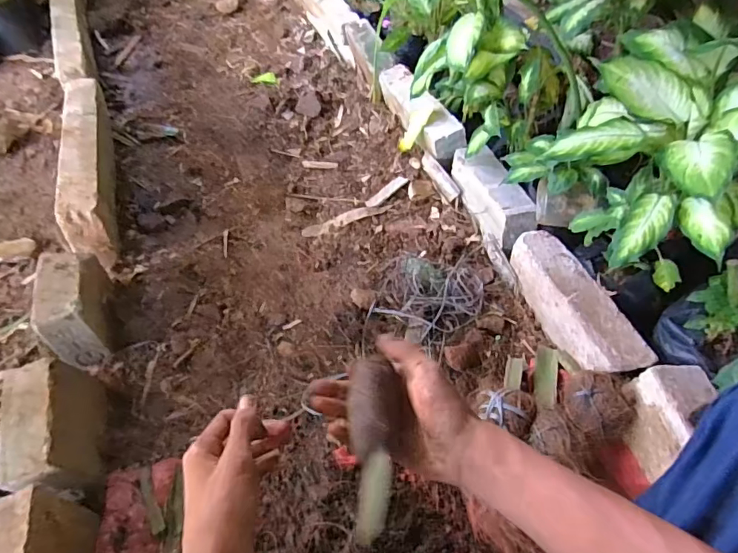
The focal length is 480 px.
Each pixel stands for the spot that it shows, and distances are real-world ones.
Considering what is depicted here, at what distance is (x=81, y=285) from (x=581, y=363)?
84.5cm

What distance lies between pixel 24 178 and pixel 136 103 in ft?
1.19

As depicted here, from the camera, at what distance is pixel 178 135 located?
1318 millimetres

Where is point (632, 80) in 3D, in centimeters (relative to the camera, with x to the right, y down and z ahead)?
(34.7, -25.8, 61.7)

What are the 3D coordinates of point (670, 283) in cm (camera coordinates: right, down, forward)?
(45.8, 1.1, 70.8)

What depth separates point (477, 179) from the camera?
0.97 m

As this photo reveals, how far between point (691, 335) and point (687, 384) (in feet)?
0.33

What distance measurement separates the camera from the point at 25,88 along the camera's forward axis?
1.53 m

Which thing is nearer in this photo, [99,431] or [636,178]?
[636,178]

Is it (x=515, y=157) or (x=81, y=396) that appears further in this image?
(x=515, y=157)

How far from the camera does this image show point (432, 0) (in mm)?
1159

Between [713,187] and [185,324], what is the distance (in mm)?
866

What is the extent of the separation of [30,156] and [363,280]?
0.98 m

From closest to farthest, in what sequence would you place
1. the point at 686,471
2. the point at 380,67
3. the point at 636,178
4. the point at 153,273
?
the point at 686,471, the point at 636,178, the point at 153,273, the point at 380,67

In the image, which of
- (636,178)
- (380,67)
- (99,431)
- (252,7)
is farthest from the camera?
(252,7)

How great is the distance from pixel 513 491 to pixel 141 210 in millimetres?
1043

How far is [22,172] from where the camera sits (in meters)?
1.26

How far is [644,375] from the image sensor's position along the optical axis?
677 mm

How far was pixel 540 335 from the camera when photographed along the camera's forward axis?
0.87 m

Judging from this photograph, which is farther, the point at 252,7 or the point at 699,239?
the point at 252,7

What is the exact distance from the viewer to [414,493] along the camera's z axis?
71.3 centimetres

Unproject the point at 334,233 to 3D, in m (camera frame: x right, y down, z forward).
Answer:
(-0.075, -0.098, 1.086)

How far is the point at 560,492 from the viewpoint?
33.2cm
